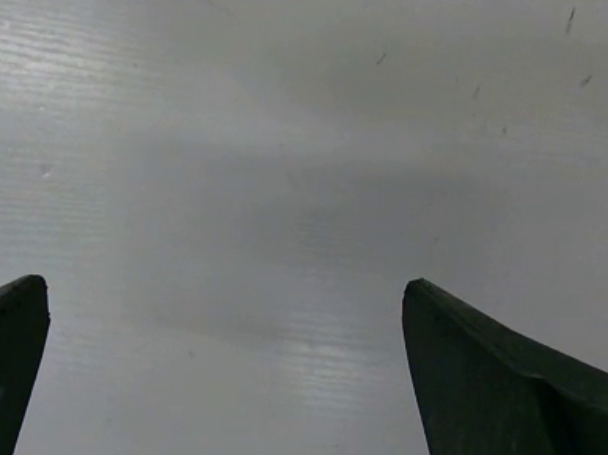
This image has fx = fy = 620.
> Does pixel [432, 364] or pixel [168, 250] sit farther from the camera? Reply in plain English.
Between pixel [432, 364] and pixel [168, 250], the greater distance from the camera belongs to pixel [168, 250].
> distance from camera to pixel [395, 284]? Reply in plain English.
The distance between the lens and pixel [395, 284] is 300 mm.
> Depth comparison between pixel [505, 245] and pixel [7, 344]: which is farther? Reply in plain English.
Given pixel [505, 245] and pixel [7, 344], the farther one from the lens is pixel [505, 245].
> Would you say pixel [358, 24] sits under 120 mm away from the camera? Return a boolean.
False
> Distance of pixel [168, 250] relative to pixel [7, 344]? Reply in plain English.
The Euclidean distance from pixel [7, 344] to pixel [168, 250] measures 156 mm.
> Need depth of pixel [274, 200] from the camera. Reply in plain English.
The depth of pixel [274, 200] is 279 mm.
